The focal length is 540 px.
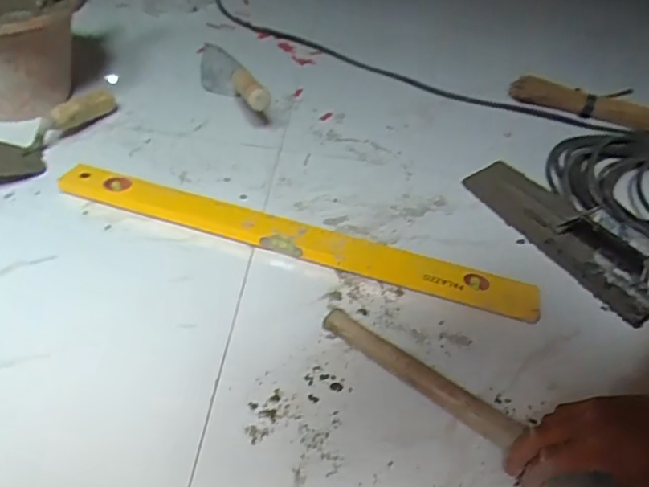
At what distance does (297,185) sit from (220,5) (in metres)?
0.742

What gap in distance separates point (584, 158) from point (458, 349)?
47.9 centimetres

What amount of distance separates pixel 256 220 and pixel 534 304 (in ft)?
1.109

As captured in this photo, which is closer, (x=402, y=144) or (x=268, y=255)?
(x=268, y=255)

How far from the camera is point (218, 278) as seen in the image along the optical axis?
61.9 centimetres

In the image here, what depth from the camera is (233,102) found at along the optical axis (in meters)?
0.904

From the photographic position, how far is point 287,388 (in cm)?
51.2

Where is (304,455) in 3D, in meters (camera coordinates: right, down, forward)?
(-0.018, 0.186, 0.465)

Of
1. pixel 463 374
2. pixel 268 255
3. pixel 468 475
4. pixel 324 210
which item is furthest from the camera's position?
pixel 324 210

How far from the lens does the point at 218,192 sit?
0.748 metres

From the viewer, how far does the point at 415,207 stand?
0.753 meters

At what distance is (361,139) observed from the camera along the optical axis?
87.6 cm

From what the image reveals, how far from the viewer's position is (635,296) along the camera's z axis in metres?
0.656

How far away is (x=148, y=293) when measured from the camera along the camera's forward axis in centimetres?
57.1

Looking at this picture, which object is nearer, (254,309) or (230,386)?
(230,386)

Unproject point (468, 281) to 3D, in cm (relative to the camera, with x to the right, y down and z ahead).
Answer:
(17.0, 4.5, 63.6)

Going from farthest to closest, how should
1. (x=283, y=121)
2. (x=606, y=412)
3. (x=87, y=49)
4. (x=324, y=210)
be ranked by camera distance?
(x=87, y=49) > (x=283, y=121) > (x=324, y=210) > (x=606, y=412)

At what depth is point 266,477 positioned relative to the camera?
0.445 m

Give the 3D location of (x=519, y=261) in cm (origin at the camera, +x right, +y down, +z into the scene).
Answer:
(24.6, 2.3, 68.5)

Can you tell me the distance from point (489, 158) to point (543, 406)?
1.537 ft

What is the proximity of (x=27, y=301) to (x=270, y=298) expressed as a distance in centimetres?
24.9

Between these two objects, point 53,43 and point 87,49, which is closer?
point 53,43

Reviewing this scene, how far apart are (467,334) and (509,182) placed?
0.327 meters
